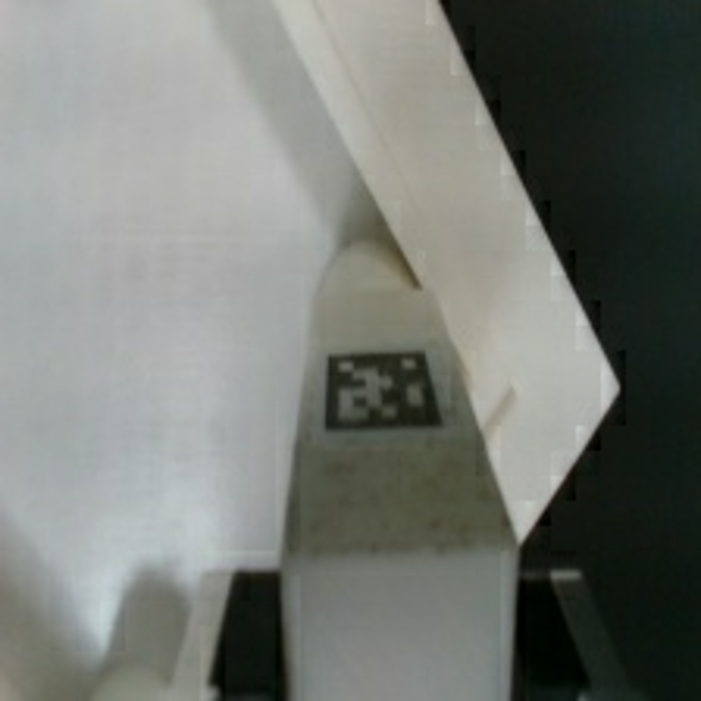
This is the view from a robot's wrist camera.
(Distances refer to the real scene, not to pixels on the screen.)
Input: Straight-line distance, the spot at [104, 486] to the spot at [39, 542]? Roughly is fine.
Output: 1 inch
Input: Figure out whether the spot at [464, 251] or the spot at [104, 486] is nearer the camera.
Output: The spot at [464, 251]
Input: Less than 12 inches between the lens and the spot at [39, 542]? Yes or no?
Output: Yes
Input: Which of the spot at [417, 70] and the spot at [671, 558] is the camera farther from?
Output: The spot at [671, 558]
Input: Tell me the distance between the spot at [605, 339] and the spot at [671, 558]. Roughly is fine.
Output: 2 inches
Input: Along the viewing direction, how far away is the spot at [605, 339]? Roughly is fine.
Output: 6 inches
Input: In the actual world, the spot at [417, 70] is how far from the spot at [627, 505]? Roughly is fine.
Output: 5 inches
